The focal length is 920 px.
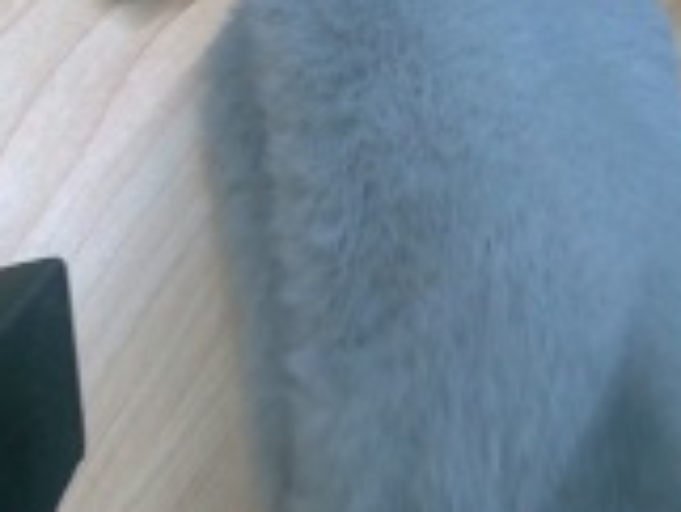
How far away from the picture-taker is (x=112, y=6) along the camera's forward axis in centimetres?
22.3

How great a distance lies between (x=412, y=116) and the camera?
0.170 metres

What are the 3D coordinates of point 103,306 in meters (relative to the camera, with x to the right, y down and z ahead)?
(-0.048, 0.010, 0.185)

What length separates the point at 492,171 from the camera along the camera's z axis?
0.164 meters

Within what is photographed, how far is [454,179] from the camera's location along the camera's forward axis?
164 millimetres

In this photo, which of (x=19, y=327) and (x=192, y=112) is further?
(x=192, y=112)

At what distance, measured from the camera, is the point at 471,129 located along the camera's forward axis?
0.550 ft

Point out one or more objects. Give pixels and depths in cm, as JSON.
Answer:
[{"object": "mitten", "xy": [467, 353], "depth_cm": 14.7}]

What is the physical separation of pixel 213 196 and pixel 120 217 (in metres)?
0.020

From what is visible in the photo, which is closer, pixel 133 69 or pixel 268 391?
pixel 268 391

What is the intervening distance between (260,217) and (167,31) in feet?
0.195

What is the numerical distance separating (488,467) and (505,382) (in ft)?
0.046

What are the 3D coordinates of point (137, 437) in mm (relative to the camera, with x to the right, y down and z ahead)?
(-39, 35, 173)

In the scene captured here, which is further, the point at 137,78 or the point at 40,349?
the point at 137,78

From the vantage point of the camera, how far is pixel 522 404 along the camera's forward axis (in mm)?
141

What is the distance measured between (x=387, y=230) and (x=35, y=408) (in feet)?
0.264

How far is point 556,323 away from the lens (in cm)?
14.9

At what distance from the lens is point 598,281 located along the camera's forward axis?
0.518ft
